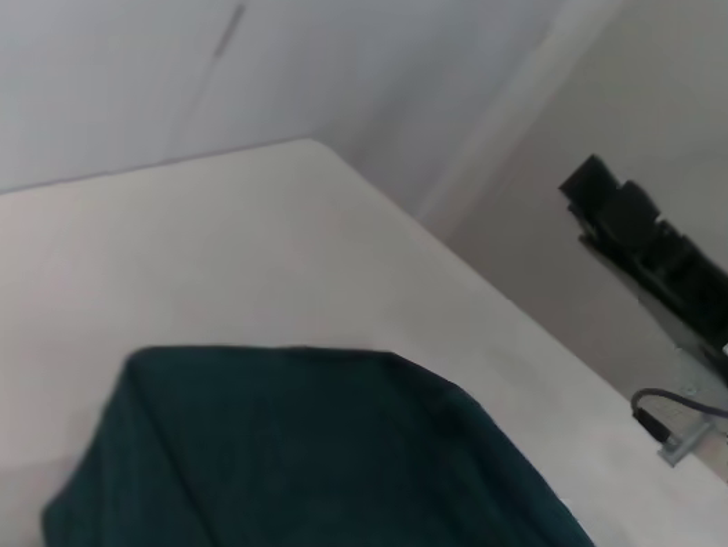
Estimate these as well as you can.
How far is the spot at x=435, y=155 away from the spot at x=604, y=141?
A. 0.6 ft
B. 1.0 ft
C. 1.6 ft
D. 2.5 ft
C. 1.6 ft
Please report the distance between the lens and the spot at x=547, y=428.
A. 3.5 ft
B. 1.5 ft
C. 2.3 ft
C. 2.3 ft
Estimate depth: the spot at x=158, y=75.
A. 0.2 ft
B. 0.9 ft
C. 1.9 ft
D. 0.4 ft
C. 1.9 ft
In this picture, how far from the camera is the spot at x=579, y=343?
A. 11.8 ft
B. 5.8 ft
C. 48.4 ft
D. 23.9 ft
B. 5.8 ft
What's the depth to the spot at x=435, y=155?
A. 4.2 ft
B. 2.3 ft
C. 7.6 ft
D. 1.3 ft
A. 4.2 ft
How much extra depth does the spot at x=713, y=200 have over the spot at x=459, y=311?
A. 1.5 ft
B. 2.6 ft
B. 2.6 ft
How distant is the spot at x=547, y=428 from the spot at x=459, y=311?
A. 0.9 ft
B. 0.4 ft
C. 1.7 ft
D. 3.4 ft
B. 0.4 ft
